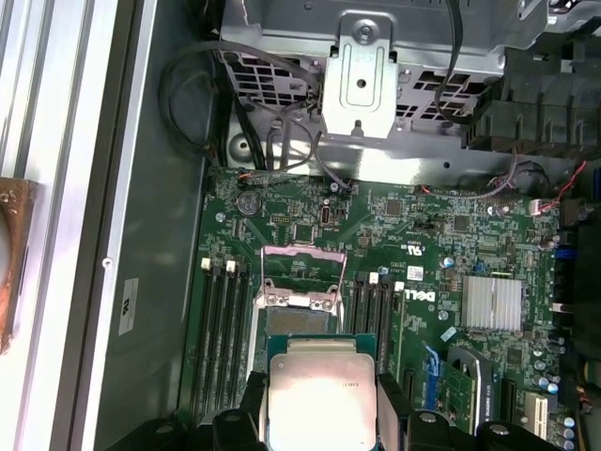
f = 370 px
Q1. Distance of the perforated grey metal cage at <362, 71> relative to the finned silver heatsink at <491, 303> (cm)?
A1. 20.7 cm

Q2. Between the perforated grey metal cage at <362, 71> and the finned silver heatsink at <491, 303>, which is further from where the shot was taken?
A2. The finned silver heatsink

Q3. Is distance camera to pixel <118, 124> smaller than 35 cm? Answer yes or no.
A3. Yes

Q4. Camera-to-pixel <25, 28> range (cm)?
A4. 36.0 cm

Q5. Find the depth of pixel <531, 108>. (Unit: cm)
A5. 24.6 cm

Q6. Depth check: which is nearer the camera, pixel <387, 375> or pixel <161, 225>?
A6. Pixel <387, 375>

